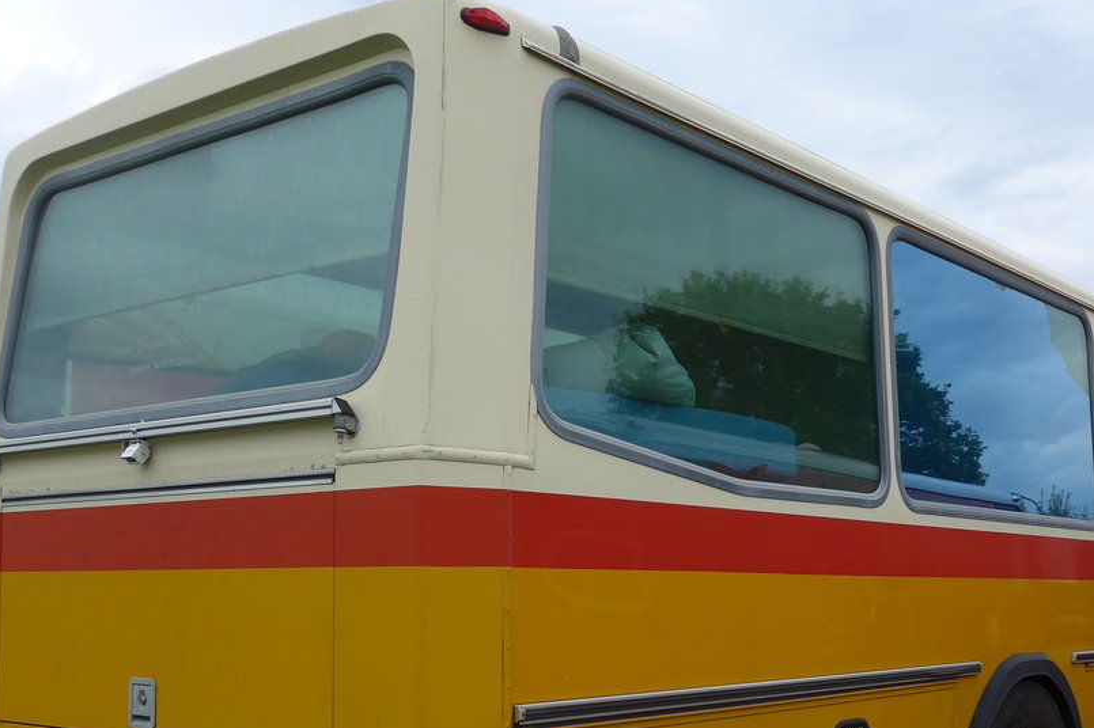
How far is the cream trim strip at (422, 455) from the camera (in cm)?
328.1
